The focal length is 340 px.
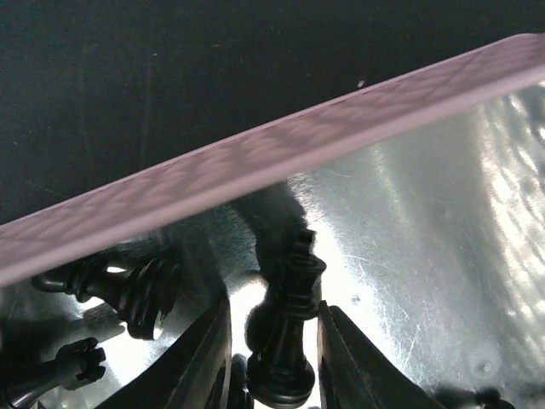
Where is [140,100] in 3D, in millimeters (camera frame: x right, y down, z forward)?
(-32, -26, 81)

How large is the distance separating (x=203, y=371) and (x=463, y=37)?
0.340 ft

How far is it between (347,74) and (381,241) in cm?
4.8

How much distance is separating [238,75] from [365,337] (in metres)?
0.068

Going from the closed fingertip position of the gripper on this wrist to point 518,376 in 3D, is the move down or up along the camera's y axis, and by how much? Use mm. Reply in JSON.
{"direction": "down", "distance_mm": 29}

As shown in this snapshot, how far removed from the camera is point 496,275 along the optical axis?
0.107m

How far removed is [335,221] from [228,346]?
47mm

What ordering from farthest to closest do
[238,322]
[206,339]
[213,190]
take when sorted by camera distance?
[238,322]
[206,339]
[213,190]

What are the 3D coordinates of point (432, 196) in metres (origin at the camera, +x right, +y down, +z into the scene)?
(0.046, -0.003, 0.096)

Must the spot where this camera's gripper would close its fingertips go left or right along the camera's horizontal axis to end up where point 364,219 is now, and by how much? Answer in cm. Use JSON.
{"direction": "right", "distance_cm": 2.5}

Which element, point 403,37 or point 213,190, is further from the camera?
point 403,37

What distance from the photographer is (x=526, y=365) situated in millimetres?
121

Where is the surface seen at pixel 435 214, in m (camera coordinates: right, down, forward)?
(0.047, 0.002, 0.098)

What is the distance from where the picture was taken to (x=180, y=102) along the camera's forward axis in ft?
0.268

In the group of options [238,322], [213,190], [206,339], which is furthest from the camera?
[238,322]

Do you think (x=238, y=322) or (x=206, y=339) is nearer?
(x=206, y=339)

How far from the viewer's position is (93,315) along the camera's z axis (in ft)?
0.300

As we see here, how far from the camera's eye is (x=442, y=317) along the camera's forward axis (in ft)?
0.359

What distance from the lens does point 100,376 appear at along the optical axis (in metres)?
0.084

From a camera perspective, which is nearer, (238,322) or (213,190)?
(213,190)

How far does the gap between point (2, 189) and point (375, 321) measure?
0.364 ft

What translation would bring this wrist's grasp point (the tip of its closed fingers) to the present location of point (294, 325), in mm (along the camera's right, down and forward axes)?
(5, -3, -10)

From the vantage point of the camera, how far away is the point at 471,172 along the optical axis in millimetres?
95

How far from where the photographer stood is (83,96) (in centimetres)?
7.9

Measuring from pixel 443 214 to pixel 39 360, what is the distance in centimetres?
12.3

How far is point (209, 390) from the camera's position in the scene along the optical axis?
7.9 cm

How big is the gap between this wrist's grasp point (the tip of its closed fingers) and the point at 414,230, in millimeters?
49
